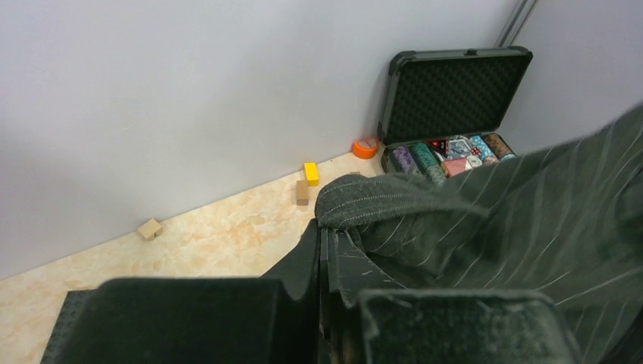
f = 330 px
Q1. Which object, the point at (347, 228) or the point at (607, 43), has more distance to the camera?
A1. Farther: the point at (607, 43)

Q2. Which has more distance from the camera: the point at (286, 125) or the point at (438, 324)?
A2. The point at (286, 125) is the farther one.

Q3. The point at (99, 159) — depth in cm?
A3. It's 49.4 cm away.

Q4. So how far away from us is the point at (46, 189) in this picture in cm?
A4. Depth: 48.4 cm.

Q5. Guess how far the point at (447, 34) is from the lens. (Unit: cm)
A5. Its depth is about 70.8 cm.

